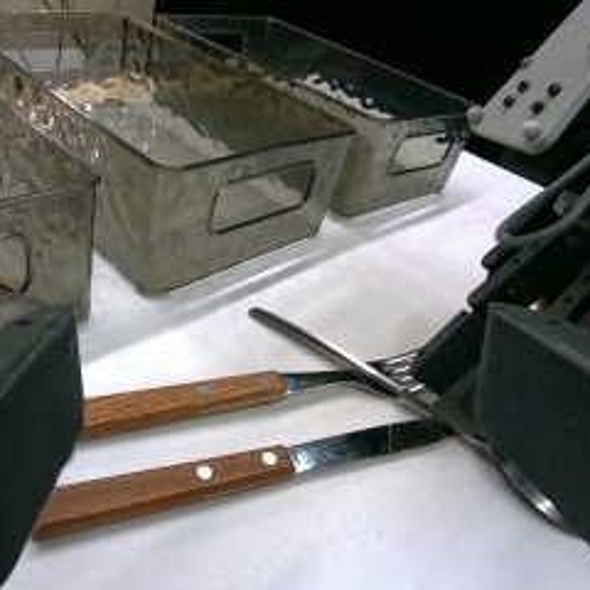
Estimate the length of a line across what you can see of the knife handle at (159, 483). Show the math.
Physical size ≈ 1.4 cm
Edge pixels: (157, 469), (165, 510)
Apparent size = √((165 - 157)² + (510 - 469)²) = 42 px
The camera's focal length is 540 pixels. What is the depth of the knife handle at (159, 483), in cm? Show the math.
Distance = focal length · physical size / apparent size = 540 · 1.4 / 42 = 18.0 cm
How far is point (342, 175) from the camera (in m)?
0.384
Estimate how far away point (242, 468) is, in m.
0.204
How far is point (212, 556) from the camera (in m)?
0.184
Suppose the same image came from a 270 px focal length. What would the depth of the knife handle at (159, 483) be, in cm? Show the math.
Distance = focal length · physical size / apparent size = 270 · 1.4 / 42 = 9.0 cm
